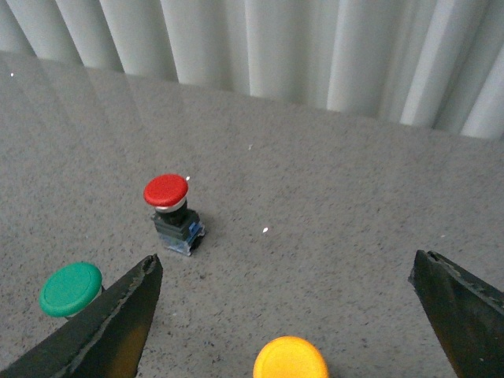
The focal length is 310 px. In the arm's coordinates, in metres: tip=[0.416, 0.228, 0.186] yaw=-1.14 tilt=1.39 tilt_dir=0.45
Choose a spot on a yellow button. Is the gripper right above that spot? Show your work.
Yellow button: pixel (287, 357)
Spot straight below the gripper: (281, 369)
Offset right in the picture: about 0.004 m
Offset up in the picture: about 0.006 m
Picture right, in the arm's axes = (cos(yaw), sin(yaw)) = (cos(-1.14), sin(-1.14)) = (0.418, -0.909)
Picture up, in the arm's axes = (-sin(yaw), cos(yaw)) = (0.909, 0.418)
Move = offset right * picture right + offset up * picture up = 0.004 * (0.418, -0.909) + 0.006 * (0.909, 0.418) = (0.007, -0.001) m
Target = tip + move = (0.416, 0.228) + (0.007, -0.001) = (0.423, 0.227) m
Length of the move = sqrt(0.007^2 + (-0.001)^2) = 0.007 m
Lined up (within 0.02 m)? 0.007 < 0.02, so yes
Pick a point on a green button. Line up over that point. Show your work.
Green button: pixel (71, 289)
Spot straight below the gripper: (281, 369)
Offset right in the picture: about -0.129 m
Offset up in the picture: about 0.046 m
Picture right, in the arm's axes = (cos(yaw), sin(yaw)) = (cos(-1.14), sin(-1.14)) = (0.418, -0.909)
Picture up, in the arm's axes = (-sin(yaw), cos(yaw)) = (0.909, 0.418)
Move = offset right * picture right + offset up * picture up = -0.129 * (0.418, -0.909) + 0.046 * (0.909, 0.418) = (-0.012, 0.136) m
Target = tip + move = (0.416, 0.228) + (-0.012, 0.136) = (0.404, 0.364) m
Length of the move = sqrt((-0.012)^2 + 0.136^2) = 0.137 m
Lined up before the move (within 0.02 m)? 0.137 >= 0.02, so no
